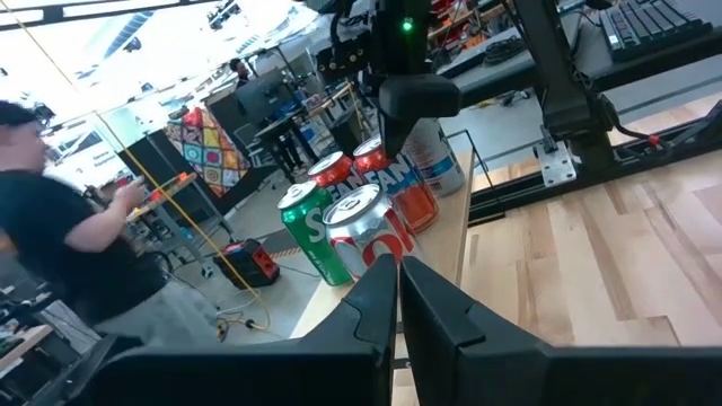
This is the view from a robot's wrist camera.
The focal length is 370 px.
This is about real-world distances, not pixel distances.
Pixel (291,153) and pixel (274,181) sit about 1.30 m from each other.
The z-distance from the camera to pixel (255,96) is 4.09 m.
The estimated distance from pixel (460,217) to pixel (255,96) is 4.08 m.
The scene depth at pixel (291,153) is 4.63 m.
